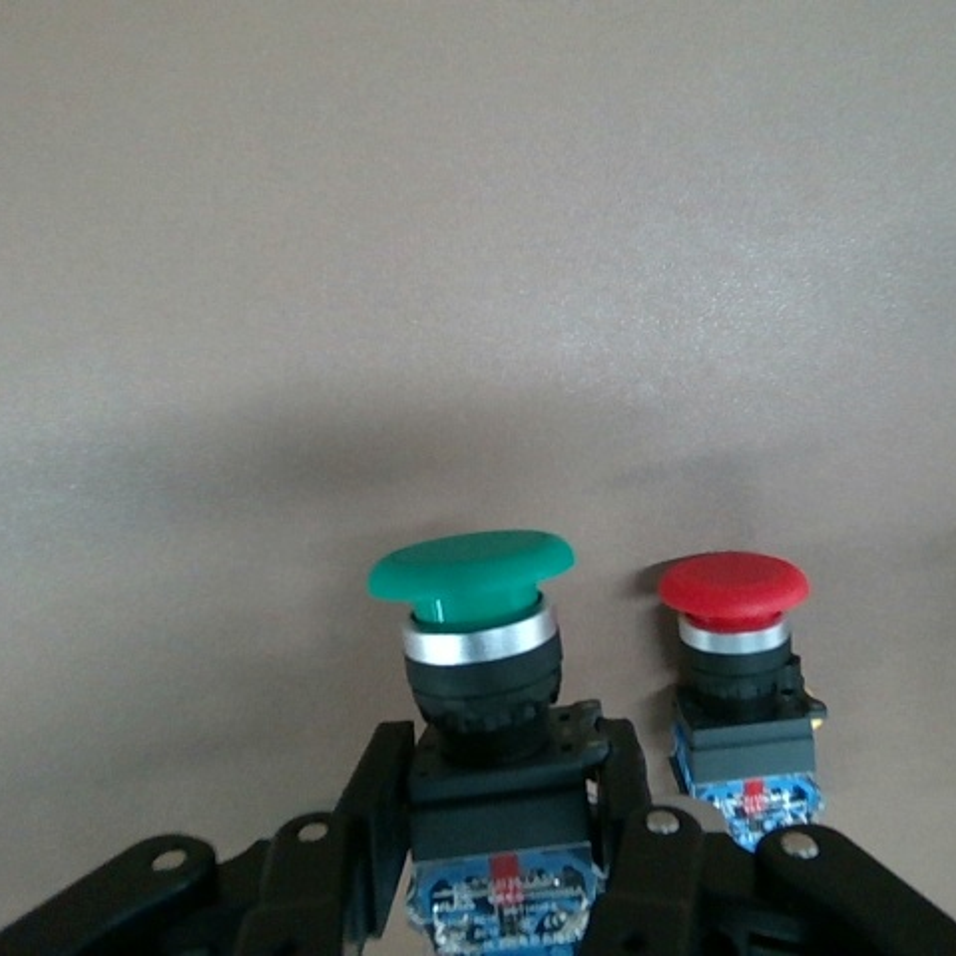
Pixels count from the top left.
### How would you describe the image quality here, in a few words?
Slightly soft and grainy, dim lighting

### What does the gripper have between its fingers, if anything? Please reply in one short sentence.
It has the push button with the green cap between its fingers.

### which of the green button near <473, 578> and the red-capped button near <733, 586> does the camera see from farther away
the red-capped button

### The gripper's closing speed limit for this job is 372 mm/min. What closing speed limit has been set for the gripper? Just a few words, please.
372 mm/min

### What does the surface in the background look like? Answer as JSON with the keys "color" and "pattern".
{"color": "greyish beige", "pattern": "plain"}

